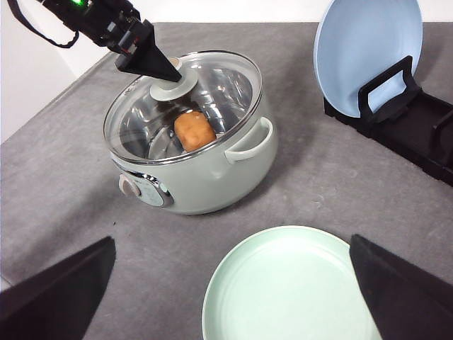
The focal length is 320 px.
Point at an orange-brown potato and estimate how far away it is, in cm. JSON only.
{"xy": [194, 131], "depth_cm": 47.3}
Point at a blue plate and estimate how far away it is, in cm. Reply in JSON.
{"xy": [364, 35], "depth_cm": 48.7}
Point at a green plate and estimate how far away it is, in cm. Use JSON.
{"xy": [285, 285], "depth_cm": 38.4}
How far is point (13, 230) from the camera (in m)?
0.583
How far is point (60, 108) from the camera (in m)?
0.835
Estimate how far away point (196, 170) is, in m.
0.396
